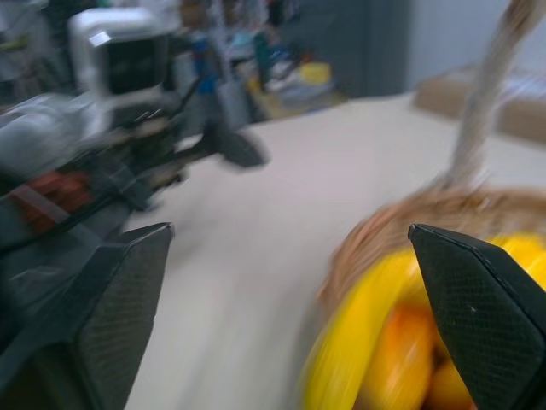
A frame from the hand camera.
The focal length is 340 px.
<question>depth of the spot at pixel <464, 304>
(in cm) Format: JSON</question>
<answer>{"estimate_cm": 7.5}</answer>
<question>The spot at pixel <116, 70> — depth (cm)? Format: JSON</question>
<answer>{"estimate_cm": 20.3}</answer>
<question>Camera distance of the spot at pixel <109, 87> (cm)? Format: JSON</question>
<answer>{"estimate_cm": 20.8}</answer>
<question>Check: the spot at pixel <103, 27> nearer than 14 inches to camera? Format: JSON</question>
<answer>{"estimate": true}</answer>
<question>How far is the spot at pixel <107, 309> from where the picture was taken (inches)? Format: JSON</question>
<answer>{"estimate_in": 2.4}</answer>
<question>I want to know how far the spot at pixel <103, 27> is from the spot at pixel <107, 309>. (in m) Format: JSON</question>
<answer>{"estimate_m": 0.188}</answer>
